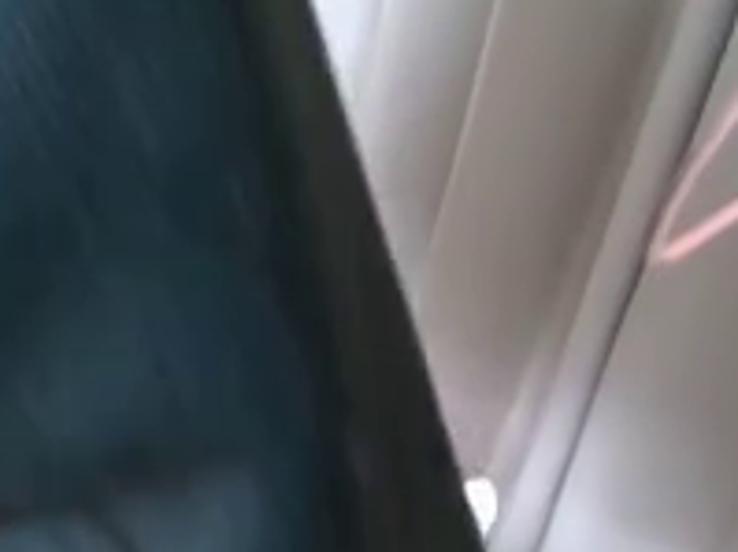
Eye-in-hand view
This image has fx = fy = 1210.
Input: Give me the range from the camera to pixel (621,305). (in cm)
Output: About 111.8cm.
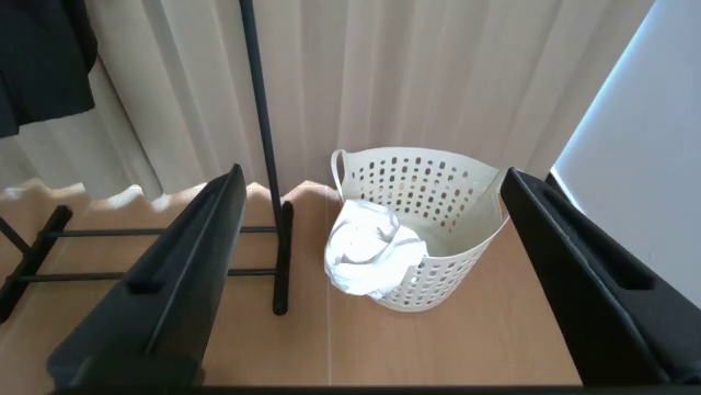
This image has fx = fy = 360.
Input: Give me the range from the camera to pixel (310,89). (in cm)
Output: About 107.4cm.
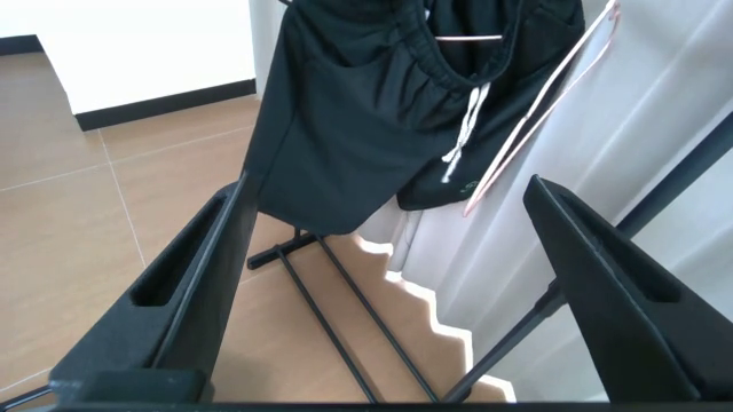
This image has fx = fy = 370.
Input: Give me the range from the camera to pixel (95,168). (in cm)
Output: About 151.6cm.
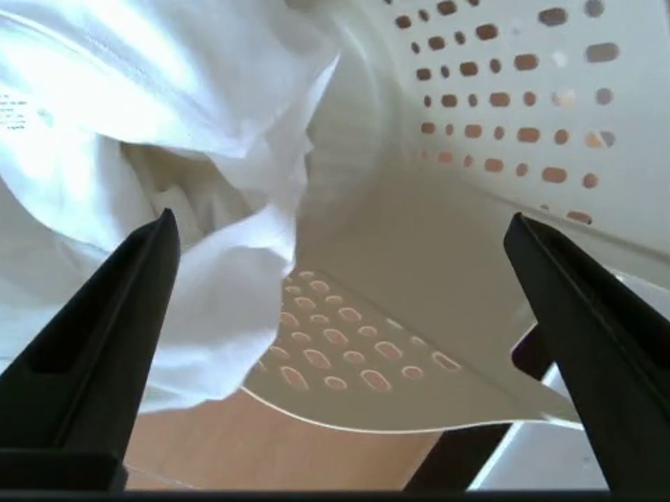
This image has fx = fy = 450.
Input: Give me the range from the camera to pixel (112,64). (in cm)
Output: About 14.5cm.
